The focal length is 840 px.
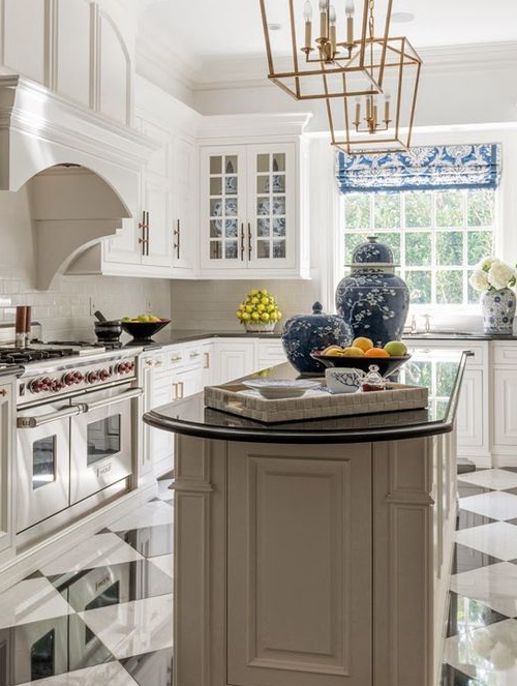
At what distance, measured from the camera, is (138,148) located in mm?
4779

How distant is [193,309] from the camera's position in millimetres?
7093

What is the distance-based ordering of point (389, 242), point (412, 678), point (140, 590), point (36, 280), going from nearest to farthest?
1. point (412, 678)
2. point (140, 590)
3. point (36, 280)
4. point (389, 242)

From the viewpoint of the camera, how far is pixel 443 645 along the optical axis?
9.32 ft

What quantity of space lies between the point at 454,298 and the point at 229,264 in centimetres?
182

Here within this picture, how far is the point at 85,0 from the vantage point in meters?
4.29

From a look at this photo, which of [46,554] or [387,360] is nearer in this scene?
[387,360]

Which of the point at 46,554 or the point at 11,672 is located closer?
the point at 11,672

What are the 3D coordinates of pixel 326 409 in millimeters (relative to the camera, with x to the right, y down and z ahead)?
(170, 166, 2134)

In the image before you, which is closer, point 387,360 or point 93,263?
point 387,360

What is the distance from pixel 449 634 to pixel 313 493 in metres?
1.13

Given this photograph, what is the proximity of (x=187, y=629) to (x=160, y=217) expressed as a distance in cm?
398

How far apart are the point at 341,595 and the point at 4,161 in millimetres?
2327

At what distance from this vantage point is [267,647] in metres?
2.26

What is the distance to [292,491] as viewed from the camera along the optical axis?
2.24 m

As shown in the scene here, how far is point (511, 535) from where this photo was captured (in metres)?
4.20

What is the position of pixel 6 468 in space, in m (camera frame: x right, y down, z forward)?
(-1.02, 0.51, 3.40)

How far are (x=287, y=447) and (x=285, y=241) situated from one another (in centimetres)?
441

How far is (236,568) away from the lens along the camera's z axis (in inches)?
89.3

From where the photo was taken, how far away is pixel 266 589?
2255 mm

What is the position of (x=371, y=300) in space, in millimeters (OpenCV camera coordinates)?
(467, -176, 3496)

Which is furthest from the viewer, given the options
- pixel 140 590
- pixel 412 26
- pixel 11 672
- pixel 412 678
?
pixel 412 26

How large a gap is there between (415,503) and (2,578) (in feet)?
6.46
